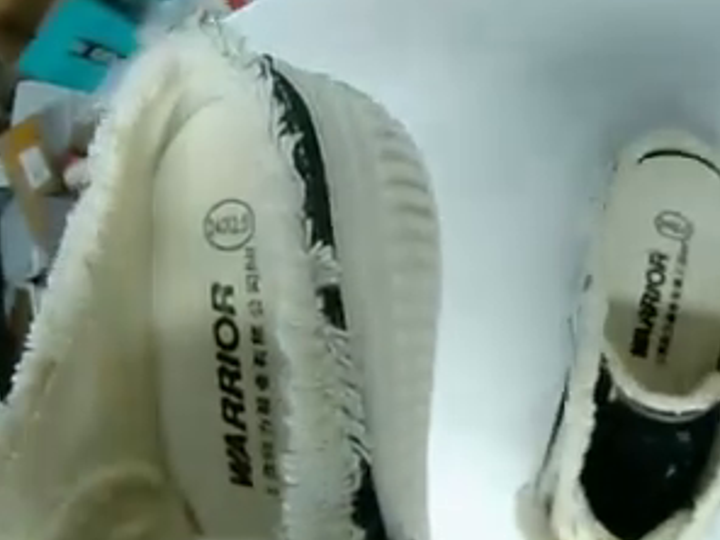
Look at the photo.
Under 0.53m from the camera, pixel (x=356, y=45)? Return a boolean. true
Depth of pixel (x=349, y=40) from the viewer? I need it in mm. 228
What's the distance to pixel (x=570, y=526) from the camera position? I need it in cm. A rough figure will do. 18
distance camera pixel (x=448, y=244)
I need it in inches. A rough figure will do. 11
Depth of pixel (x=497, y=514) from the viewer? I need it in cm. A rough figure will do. 29
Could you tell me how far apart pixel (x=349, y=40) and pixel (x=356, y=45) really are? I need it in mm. 7
